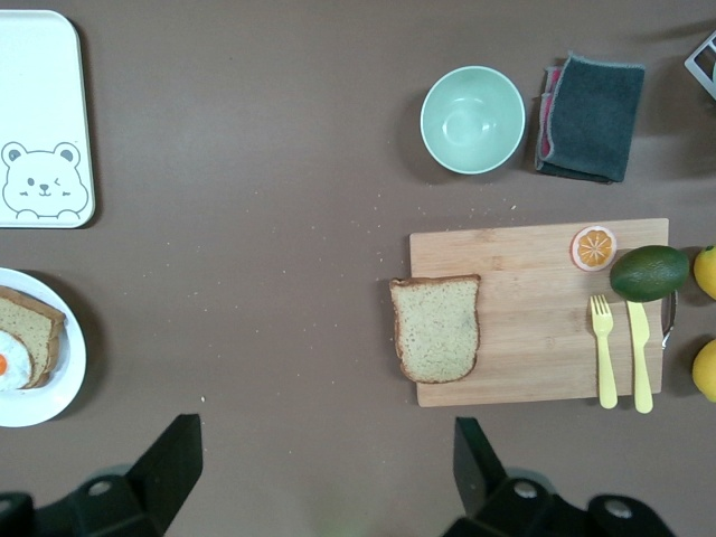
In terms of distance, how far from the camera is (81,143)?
0.560m

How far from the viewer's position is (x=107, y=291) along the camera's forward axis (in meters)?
0.596

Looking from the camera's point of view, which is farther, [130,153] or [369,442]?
[369,442]

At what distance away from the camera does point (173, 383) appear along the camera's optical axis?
61.4 cm

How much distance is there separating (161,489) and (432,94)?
0.483m

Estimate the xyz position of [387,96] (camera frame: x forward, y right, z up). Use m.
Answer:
(0.544, 0.034, 0.219)

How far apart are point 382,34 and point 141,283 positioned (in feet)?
1.495

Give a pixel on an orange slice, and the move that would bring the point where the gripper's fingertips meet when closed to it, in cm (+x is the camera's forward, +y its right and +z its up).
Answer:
[592,247], offset (38.3, 30.5, 8.8)

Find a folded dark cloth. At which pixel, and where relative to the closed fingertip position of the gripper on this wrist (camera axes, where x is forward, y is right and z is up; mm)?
(592, 116), offset (360, 293, 247)

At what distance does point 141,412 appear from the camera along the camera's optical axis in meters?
0.623

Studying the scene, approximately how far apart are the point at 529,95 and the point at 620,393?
41.1cm

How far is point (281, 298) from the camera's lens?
0.590 meters

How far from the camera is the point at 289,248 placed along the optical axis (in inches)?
22.79

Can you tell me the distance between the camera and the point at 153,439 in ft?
2.064

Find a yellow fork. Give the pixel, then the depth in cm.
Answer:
(604, 351), 56.8 cm

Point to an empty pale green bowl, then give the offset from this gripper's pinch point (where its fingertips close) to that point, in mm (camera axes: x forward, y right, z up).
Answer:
[471, 120], offset (365, 147, 244)

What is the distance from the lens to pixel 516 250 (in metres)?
0.556

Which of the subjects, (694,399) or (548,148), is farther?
(694,399)

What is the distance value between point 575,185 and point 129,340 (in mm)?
640

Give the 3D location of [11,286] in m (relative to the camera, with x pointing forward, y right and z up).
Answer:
(0.572, -0.466, -0.022)

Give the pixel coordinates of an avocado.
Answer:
[649, 272]

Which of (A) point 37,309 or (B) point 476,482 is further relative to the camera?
(A) point 37,309
